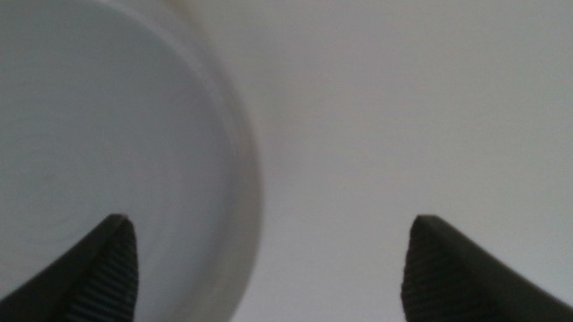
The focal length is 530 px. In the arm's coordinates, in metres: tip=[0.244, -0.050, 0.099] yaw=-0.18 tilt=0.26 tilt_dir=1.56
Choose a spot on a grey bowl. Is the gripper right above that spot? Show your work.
Grey bowl: pixel (33, 146)
Going straight down, the gripper lands at: (268, 175)
Gap right in the image ≈ -0.092 m
Gap up in the image ≈ 0.012 m
Image right, in the arm's axes = (cos(yaw), sin(yaw)) = (cos(-0.18), sin(-0.18)) = (0.984, -0.179)
Image up, in the arm's axes = (-sin(yaw), cos(yaw)) = (0.179, 0.984)
Move = gap right × image right + gap up × image up = -0.092 × (0.984, -0.179) + 0.012 × (0.179, 0.984) = (-0.088, 0.028) m
Goal = tip + move = (0.244, -0.050) + (-0.088, 0.028) = (0.156, -0.022) m
Length of the move = √((-0.088)² + 0.028²) = 0.092 m
Lined up (within 0.02 m)? 0.092 ≥ 0.02, so no
